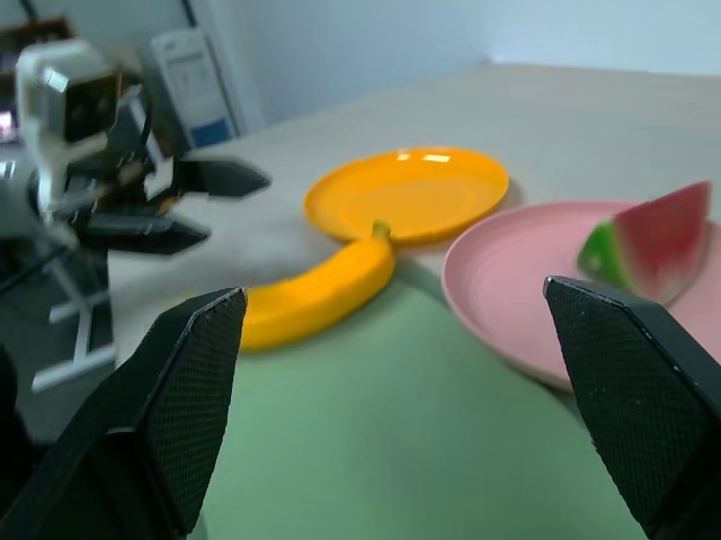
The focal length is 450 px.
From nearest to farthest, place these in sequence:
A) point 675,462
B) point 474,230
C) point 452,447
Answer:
point 675,462 → point 452,447 → point 474,230

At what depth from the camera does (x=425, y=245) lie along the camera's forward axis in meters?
0.364

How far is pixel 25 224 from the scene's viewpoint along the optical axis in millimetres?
301

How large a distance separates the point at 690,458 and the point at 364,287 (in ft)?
0.792

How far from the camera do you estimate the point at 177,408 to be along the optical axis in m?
0.066

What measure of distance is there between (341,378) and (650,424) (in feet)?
0.665

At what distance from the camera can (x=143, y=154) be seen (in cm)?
28.6

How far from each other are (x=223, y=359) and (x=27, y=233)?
1.001 feet

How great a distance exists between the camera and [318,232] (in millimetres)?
421

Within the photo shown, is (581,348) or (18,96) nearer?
(581,348)

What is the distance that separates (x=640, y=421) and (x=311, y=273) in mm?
235

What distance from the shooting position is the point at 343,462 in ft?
0.702

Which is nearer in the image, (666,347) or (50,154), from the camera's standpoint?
(666,347)

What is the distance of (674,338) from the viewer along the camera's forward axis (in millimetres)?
68

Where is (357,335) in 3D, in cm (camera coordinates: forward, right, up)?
(28.8, 0.2, -4.3)

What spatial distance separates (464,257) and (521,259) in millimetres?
42

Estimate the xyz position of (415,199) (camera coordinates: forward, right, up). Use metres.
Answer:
(0.442, 0.061, 0.070)

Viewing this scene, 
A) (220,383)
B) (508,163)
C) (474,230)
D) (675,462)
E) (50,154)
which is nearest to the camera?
(675,462)

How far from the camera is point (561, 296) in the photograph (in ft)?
0.316

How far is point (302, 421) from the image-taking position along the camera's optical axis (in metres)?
0.239

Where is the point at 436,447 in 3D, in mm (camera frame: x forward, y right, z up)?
(213, 40, -85)

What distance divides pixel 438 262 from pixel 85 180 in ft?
0.801

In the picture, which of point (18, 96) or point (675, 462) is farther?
point (18, 96)
